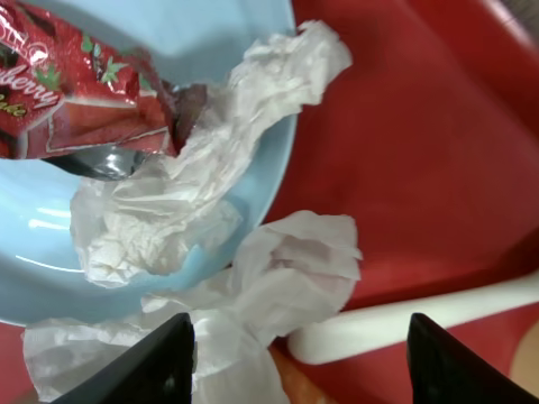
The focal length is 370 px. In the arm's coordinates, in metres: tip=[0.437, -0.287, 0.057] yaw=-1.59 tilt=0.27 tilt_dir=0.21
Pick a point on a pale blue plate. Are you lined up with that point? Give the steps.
Pale blue plate: pixel (15, 281)
Spot straight below the gripper: (306, 285)
Gap right in the picture ≈ -0.123 m
Gap up in the picture ≈ -0.011 m
Picture right, in the arm's axes = (cos(yaw), sin(yaw)) = (cos(-1.59), sin(-1.59)) = (-0.019, -1.000)
Picture up, in the arm's axes = (-sin(yaw), cos(yaw)) = (1.000, -0.019)
Move = gap right * picture right + gap up * picture up = -0.123 * (-0.019, -1.000) + (-0.011) * (1.000, -0.019) = (-0.009, 0.123) m
Goal = tip + move = (0.437, -0.287) + (-0.009, 0.123) = (0.428, -0.164) m
Length of the move = sqrt((-0.009)^2 + 0.123^2) = 0.123 m
Lined up (within 0.02 m)? 0.123 >= 0.02, so no
